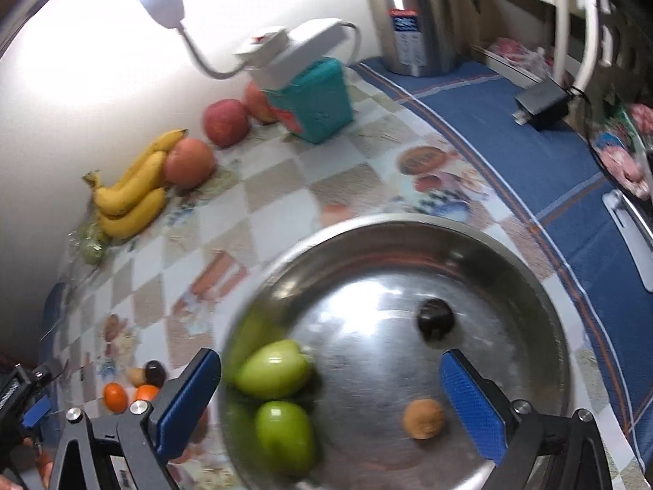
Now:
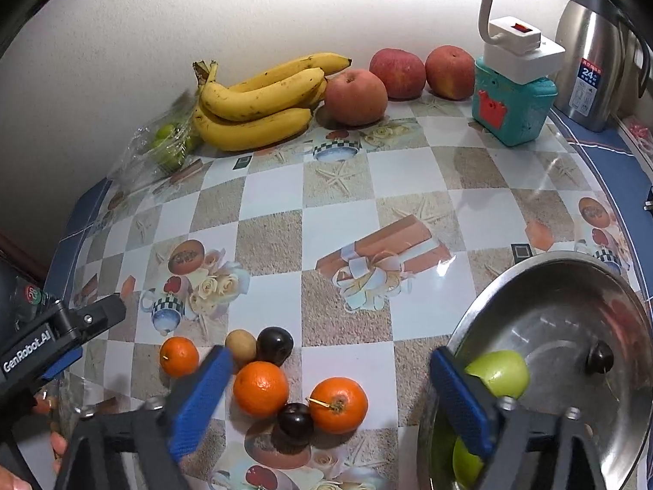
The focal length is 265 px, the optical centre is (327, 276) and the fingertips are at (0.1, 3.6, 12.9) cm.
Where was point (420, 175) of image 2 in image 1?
[232, 211]
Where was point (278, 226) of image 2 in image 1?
[151, 289]
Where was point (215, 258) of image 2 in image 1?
[125, 324]
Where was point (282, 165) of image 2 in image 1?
[151, 240]
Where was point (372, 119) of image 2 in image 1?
[203, 176]
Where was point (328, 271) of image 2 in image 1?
[177, 312]
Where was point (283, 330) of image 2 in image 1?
[156, 361]
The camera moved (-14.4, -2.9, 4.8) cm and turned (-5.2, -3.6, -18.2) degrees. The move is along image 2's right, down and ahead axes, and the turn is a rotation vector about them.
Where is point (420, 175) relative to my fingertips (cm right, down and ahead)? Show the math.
Same point in image 1: (232, 211)
Lens distortion: too large to triangulate
Depth ≈ 22.3 cm
Right of the camera ≈ 8.6 cm
Down from the camera ≈ -9.5 cm
Offset = (right, down, depth) − fingertips = (8.6, -9.5, 22.3) − (0.1, 3.6, 12.9) = (8.5, -13.1, 9.4) cm
Between the fingers? no
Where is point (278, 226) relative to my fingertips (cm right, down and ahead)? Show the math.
Same point in image 1: (151, 289)
Lens distortion: too large to triangulate
Depth ≈ 23.5 cm
Right of the camera ≈ -4.5 cm
Down from the camera ≈ -4.6 cm
Offset = (right, down, depth) − fingertips = (-4.5, -4.6, 23.5) − (0.1, 3.6, 12.9) = (-4.6, -8.2, 10.6) cm
Between the fingers? no
